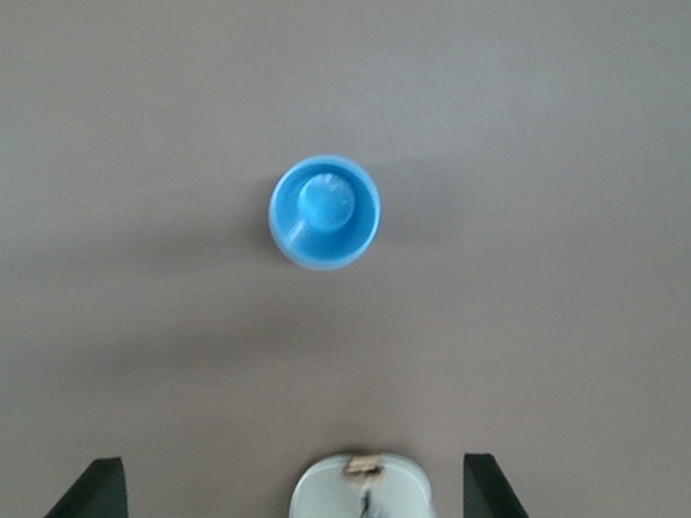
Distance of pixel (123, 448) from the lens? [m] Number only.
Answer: 0.570
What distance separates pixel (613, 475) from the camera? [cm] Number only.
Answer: 58.5
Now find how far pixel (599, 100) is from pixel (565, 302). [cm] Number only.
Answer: 19.0
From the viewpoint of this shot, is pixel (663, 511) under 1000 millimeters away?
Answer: yes
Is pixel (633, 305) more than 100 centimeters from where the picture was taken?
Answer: no
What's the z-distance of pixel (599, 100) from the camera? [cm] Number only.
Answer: 52.5
